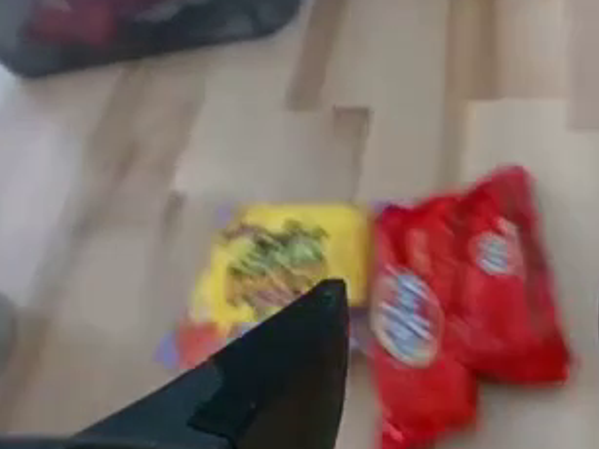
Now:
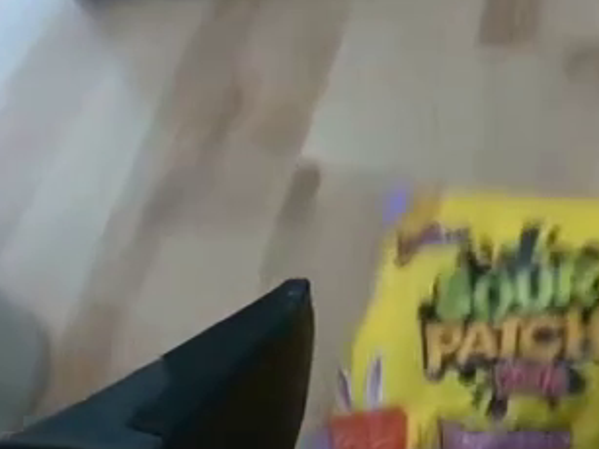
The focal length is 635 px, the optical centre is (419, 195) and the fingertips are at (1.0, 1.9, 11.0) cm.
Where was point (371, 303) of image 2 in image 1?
[205, 268]
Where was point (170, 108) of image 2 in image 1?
[90, 158]
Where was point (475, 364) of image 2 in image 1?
[255, 296]
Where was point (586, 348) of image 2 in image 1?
[309, 282]
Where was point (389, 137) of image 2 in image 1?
[226, 172]
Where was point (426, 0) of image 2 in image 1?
[255, 80]
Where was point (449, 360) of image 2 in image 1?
[243, 295]
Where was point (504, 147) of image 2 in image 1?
[293, 174]
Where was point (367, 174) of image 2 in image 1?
[212, 196]
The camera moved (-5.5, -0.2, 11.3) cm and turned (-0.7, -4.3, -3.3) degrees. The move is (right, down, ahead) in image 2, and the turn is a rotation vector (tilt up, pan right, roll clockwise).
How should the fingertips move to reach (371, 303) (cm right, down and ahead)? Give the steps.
In image 1: (205, 268)
Lens distortion: small
Without the rotation = (205, 268) rotated by (0.7, 4.3, 3.3) degrees = (254, 248)
Disparity in x = 254 - 371 = -117 px
Pixels from centre = 254 - 419 = -165 px
Depth = (focal length * move right - pixels from centre * move ahead) / disparity = (635 * (-5.5) - (-165) * 11.3) / (-117) = (-3492.5 - (-1864.5)) / (-117) = -1628 / (-117) = 13.9 cm
Right of the camera = (x - centre x) * depth / focal length = (371 - 419) * 13.9 / 635 = -1.1 cm
Down from the camera = (y - centre y) * depth / focal length = (303 - 195) * 13.9 / 635 = 2.4 cm
Offset = (right, down, depth) - fingertips = (-1.1, 2.4, 13.9) - (1.0, 1.9, 11.0) = (-2.1, 0.5, 2.9) cm
Between the fingers? no
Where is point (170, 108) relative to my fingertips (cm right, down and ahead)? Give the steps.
In image 1: (90, 158)
Lens distortion: small
Without the rotation = (90, 158) rotated by (0.7, 4.3, 3.3) degrees = (151, 135)
Disparity in y = 135 - 108 = 27 px
Pixels from centre = 135 - 195 = -60 px
Depth = (focal length * move down - pixels from centre * move ahead) / disparity = (635 * (-0.2) - (-60) * 11.3) / 27 = (-127 - (-678)) / 27 = 551 / 27 = 20.4 cm
Right of the camera = (x - centre x) * depth / focal length = (170 - 419) * 20.4 / 635 = -8.0 cm
Down from the camera = (y - centre y) * depth / focal length = (108 - 195) * 20.4 / 635 = -2.8 cm
Offset = (right, down, depth) - fingertips = (-8.0, -2.8, 20.4) - (1.0, 1.9, 11.0) = (-9.0, -4.7, 9.4) cm
Between the fingers? no
